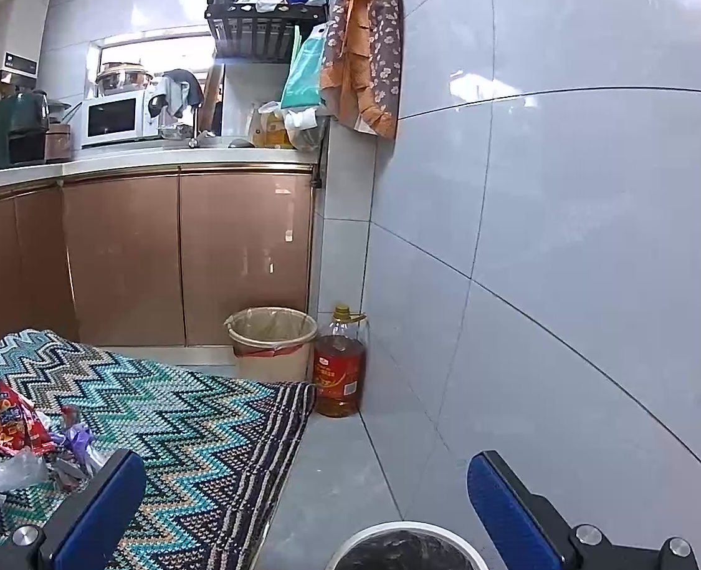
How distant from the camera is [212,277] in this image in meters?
1.274

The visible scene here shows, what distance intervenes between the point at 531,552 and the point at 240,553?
25.9 centimetres

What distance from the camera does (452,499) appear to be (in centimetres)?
60.0

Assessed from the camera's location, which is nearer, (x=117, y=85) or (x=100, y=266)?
(x=100, y=266)

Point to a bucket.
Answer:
(271, 342)

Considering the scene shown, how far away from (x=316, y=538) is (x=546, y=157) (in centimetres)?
85.2

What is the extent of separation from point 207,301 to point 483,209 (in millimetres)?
1029

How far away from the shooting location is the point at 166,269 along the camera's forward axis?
1224mm

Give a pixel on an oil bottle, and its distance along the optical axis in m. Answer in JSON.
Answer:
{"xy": [340, 366], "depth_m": 1.122}

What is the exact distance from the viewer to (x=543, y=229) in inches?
17.36

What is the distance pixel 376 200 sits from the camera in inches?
43.54

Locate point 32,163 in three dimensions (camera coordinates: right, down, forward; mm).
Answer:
(-1172, -530, 1036)

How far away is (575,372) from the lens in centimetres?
37.4

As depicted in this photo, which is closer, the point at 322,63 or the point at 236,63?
the point at 322,63

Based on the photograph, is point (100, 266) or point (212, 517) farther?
point (100, 266)

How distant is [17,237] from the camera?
778mm

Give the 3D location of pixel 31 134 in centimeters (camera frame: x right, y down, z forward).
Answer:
(-115.1, -63.8, 98.9)

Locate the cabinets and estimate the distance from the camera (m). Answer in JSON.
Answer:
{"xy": [189, 254], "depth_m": 1.230}

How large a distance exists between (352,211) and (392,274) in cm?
26.8

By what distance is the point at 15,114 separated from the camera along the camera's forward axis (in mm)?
885
